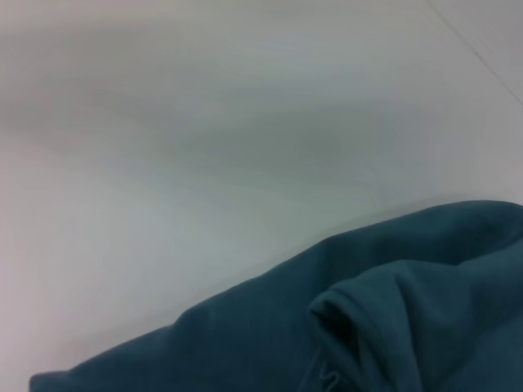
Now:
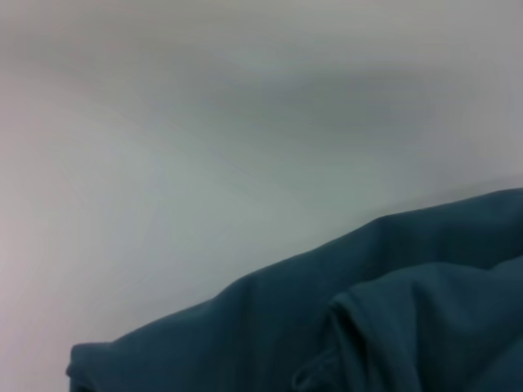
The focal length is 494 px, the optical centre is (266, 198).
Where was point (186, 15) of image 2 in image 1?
[137, 69]
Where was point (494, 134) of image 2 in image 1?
[429, 154]
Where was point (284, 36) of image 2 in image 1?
[229, 80]
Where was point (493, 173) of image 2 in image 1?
[428, 190]
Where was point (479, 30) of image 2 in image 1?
[413, 60]
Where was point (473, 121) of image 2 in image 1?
[409, 144]
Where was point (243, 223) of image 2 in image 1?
[194, 255]
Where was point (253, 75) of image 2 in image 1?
[201, 118]
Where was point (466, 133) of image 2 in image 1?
[402, 156]
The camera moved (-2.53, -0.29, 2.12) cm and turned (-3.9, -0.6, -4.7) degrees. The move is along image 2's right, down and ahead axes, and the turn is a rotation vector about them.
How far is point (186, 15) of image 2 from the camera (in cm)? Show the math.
Match in image 1: (137, 69)
Lens distortion: small
Corrected for the turn = (137, 69) rotated by (3.9, 0.6, 4.7) degrees = (152, 23)
Shift in x = 152 - 186 = -34 px
Pixels from centre = 152 - 266 = -114 px
Depth = (focal length × move right - pixels from centre × move ahead) / shift = (494 × (-2.53) - (-114) × 2.12) / (-34) = (-1249.82 - (-241.68)) / (-34) = -1008.14 / (-34) = 29.7 cm
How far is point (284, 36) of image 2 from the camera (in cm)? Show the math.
Match in image 1: (229, 80)
Lens distortion: small
Corrected for the turn = (229, 80) rotated by (3.9, 0.6, 4.7) degrees = (245, 41)
Shift in x = 245 - 284 = -39 px
Pixels from centre = 245 - 266 = -21 px
Depth = (focal length × move right - pixels from centre × move ahead) / shift = (494 × (-2.53) - (-21) × 2.12) / (-39) = (-1249.82 - (-44.52)) / (-39) = -1205.3 / (-39) = 30.9 cm
